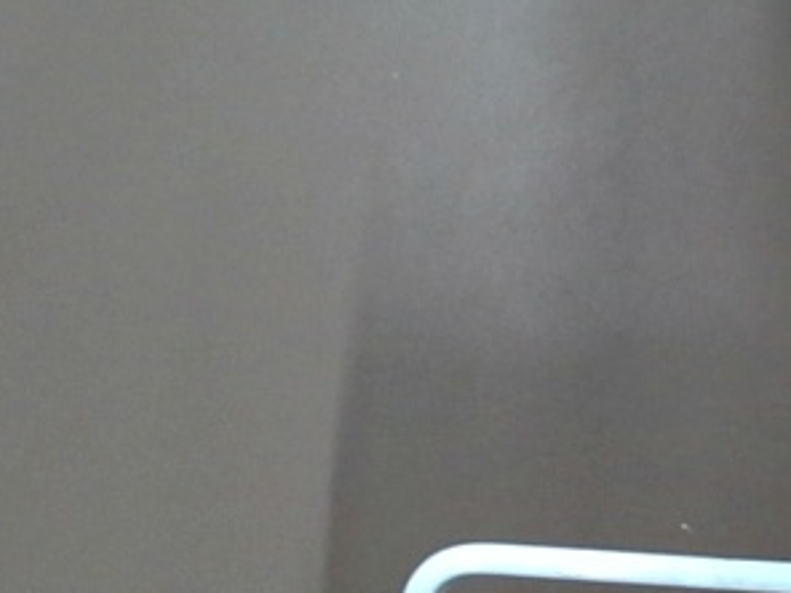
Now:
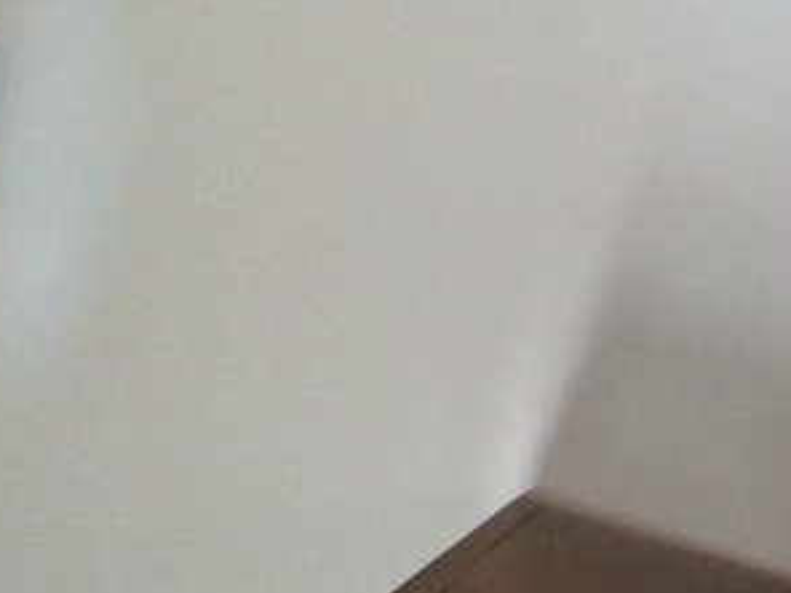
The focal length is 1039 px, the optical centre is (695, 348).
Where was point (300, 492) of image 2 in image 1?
out of view
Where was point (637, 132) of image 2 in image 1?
out of view
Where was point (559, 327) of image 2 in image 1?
out of view
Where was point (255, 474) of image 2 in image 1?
out of view
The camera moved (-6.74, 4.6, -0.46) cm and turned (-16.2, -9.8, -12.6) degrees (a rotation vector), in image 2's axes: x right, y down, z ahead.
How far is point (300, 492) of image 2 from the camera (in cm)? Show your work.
Same point in image 1: out of view, so can't triangulate
Estimated depth: about 47.4 cm
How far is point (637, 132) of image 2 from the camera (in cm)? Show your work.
Same point in image 1: out of view, so can't triangulate
Estimated depth: about 42.2 cm
